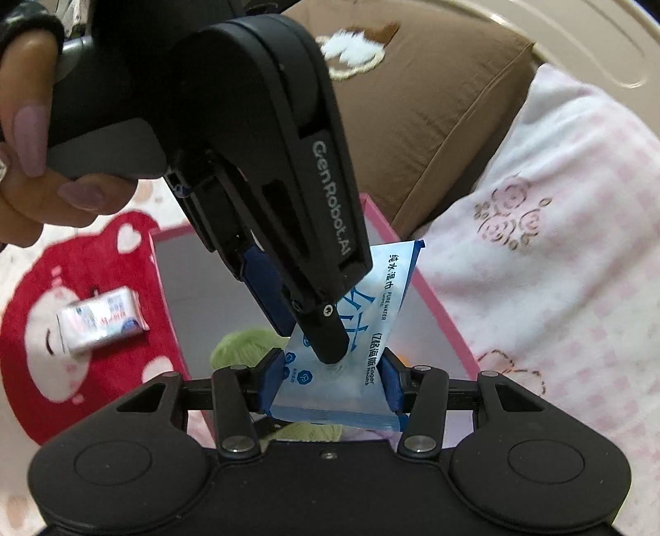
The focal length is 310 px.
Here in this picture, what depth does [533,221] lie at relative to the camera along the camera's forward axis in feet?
0.696

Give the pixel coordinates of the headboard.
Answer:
(598, 45)

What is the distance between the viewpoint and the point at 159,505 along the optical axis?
0.119 feet

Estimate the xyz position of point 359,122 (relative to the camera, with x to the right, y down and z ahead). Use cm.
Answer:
(3.1, -17.4, 29.2)

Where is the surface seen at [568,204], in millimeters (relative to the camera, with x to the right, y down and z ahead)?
(193, -66, 187)

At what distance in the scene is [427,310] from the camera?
0.264 meters

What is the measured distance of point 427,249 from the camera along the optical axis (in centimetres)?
30.8

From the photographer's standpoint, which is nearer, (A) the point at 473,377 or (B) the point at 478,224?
(A) the point at 473,377

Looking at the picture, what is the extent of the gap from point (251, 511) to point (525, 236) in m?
0.261

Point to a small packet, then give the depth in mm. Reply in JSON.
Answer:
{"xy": [103, 320], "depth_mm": 225}

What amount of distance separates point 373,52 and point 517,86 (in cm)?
16.5

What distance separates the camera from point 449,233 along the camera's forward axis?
29.2 cm

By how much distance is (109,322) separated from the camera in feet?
0.742

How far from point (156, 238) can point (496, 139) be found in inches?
13.43

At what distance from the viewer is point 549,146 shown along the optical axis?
199 millimetres

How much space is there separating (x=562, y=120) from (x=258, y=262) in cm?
28.7

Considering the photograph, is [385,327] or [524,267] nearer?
[385,327]

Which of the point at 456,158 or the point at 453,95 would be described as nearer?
the point at 453,95

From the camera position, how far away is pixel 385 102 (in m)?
0.274
